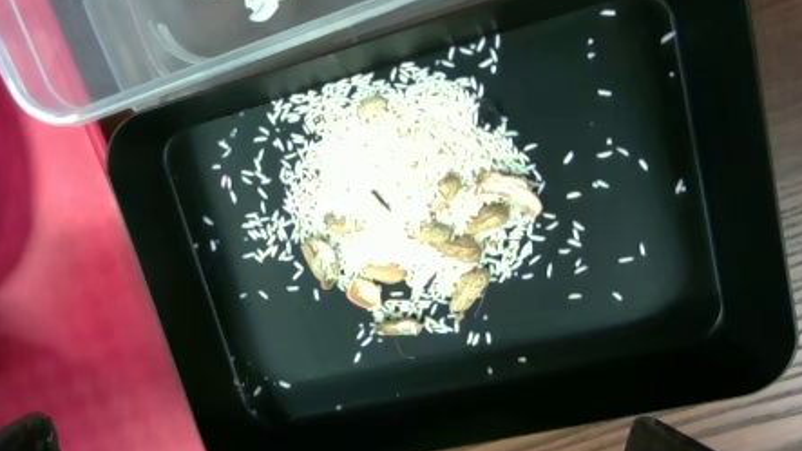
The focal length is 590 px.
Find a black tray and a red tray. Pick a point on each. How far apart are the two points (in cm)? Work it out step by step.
Black tray: at (685, 345), depth ≈ 28.1 cm
Red tray: at (46, 345), depth ≈ 33.2 cm
Offset across the image ≈ 33.3 cm
Depth offset = 33.2 - 28.1 = 5.1 cm
Total distance = √(offset across the image² + depth offset²) = √(33.3² + 5.1²) = 33.7 cm
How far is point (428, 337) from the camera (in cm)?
29.8
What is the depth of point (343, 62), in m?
0.271
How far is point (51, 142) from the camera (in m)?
0.305
